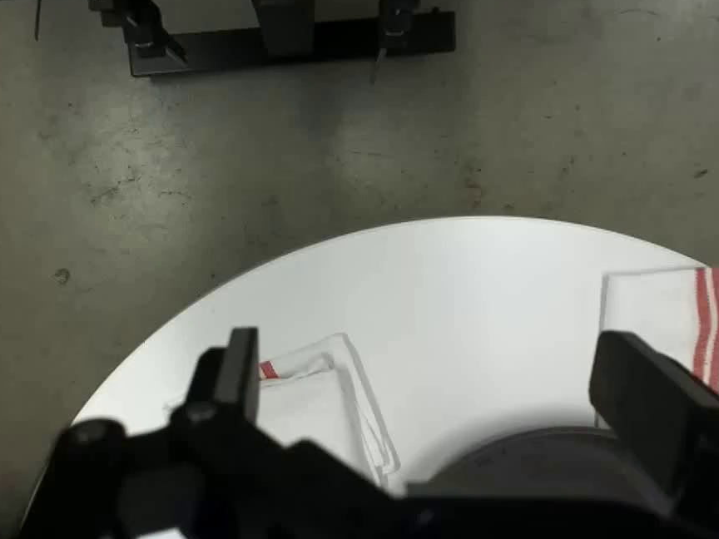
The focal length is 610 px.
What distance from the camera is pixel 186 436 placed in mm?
106

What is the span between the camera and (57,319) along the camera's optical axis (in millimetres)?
1231

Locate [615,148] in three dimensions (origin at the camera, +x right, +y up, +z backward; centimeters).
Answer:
(51.3, 24.4, -128.6)

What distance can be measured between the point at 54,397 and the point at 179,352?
887 millimetres

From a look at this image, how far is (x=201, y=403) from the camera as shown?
0.114 metres

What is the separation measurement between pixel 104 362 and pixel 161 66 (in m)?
0.614

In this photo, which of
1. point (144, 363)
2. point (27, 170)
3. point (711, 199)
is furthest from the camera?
point (711, 199)

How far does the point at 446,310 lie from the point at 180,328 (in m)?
0.238

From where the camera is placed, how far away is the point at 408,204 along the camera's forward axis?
1263mm

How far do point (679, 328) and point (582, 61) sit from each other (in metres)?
0.857

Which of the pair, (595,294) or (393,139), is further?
(393,139)

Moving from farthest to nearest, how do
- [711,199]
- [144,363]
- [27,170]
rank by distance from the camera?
[711,199]
[27,170]
[144,363]

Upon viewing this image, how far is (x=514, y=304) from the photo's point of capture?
1.814 ft

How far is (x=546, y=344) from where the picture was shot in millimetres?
559

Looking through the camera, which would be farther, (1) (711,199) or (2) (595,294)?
(1) (711,199)

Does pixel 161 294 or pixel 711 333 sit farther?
pixel 161 294

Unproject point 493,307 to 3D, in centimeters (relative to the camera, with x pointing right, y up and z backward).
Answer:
(11.8, -3.4, -55.3)

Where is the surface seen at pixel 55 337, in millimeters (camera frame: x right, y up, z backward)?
(-641, -143, -1235)

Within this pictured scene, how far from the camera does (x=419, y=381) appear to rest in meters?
0.556

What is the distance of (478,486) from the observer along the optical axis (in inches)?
22.40

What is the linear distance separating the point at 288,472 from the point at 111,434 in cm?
3.5

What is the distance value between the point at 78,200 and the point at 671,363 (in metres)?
1.249

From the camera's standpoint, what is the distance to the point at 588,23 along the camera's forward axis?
1247mm
